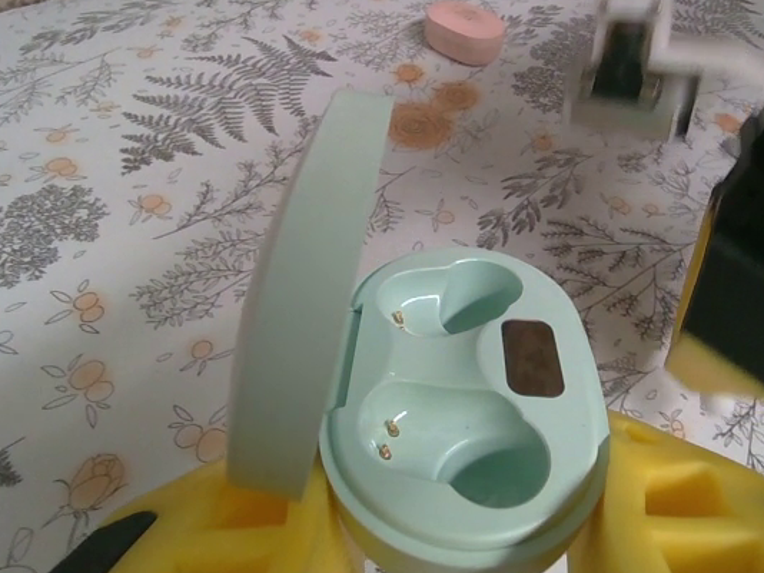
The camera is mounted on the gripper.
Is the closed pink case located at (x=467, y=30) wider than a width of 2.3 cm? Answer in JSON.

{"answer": true}

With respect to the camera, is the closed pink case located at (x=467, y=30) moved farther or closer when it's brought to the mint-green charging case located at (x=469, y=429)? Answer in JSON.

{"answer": "closer"}

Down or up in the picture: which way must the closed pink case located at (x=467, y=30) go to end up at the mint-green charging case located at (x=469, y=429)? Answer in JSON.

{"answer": "down"}

